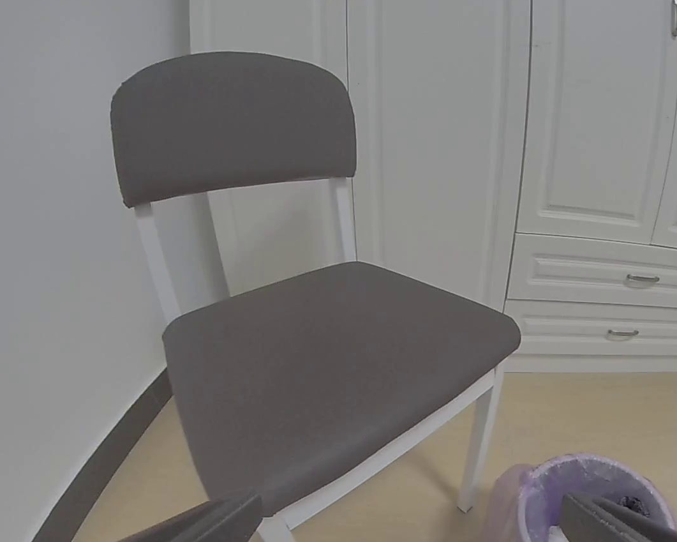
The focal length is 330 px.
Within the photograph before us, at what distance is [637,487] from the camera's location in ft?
0.913

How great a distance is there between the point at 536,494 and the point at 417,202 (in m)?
0.656

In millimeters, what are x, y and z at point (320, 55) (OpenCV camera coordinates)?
(-56, -490, 712)

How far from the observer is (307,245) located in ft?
2.896

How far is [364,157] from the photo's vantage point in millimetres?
777

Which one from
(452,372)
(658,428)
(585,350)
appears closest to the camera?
(452,372)

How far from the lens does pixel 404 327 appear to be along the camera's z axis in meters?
0.383

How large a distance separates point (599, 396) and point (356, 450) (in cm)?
92.1

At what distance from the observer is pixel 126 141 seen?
40.5cm

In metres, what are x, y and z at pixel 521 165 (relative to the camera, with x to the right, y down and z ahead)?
(0.409, -0.262, 0.690)

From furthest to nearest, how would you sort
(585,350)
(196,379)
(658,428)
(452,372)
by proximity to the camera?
(585,350) > (658,428) > (196,379) > (452,372)

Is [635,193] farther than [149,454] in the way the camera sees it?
No

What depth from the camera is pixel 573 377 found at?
0.824 meters

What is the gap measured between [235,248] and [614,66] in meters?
1.052

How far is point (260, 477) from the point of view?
212mm

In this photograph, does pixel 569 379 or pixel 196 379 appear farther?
pixel 569 379

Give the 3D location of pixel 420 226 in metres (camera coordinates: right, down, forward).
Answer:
(0.198, -0.113, 0.801)

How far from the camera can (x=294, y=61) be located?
517mm

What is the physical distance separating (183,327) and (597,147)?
2.995 feet

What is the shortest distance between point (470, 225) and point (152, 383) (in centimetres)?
98.7

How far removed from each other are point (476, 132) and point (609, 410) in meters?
0.827

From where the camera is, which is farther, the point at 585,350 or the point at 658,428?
the point at 585,350

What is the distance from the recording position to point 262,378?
32.1 cm
